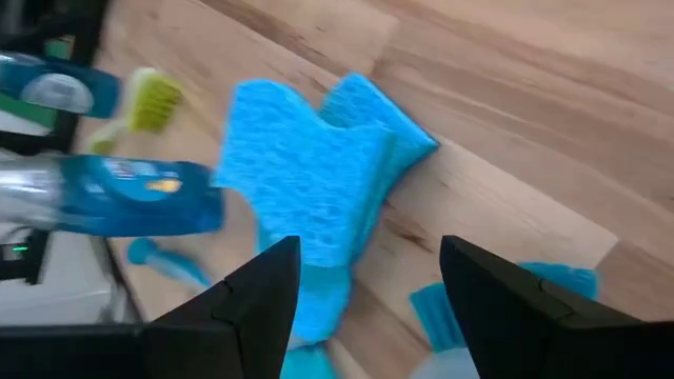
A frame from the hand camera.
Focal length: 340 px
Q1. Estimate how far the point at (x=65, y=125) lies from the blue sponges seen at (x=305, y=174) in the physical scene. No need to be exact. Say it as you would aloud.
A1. sixty centimetres

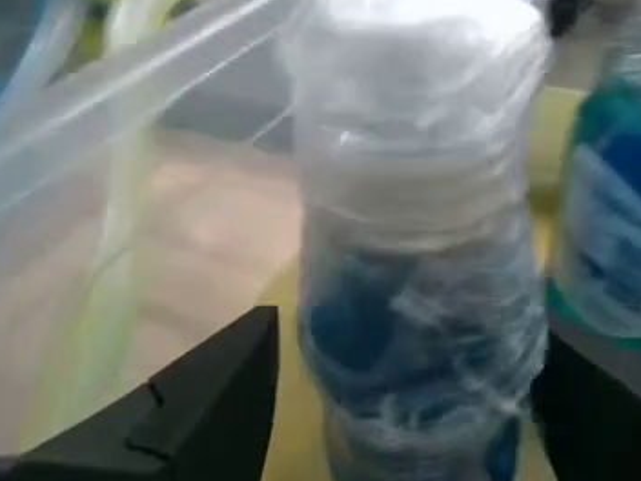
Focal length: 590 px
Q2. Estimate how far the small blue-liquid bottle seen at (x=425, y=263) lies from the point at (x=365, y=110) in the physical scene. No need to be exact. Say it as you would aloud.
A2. two centimetres

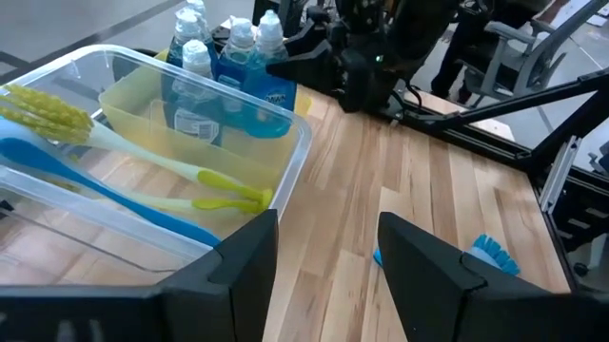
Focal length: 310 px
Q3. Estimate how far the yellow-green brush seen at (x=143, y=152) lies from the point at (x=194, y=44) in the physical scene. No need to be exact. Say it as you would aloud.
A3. thirteen centimetres

